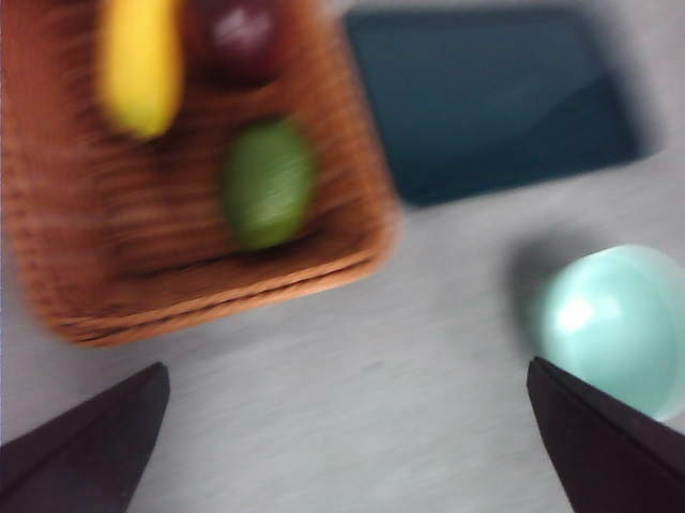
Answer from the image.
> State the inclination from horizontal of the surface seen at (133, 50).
10°
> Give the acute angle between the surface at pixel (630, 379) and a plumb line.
33°
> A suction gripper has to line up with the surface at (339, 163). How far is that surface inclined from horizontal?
66°
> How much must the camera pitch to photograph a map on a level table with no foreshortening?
18°
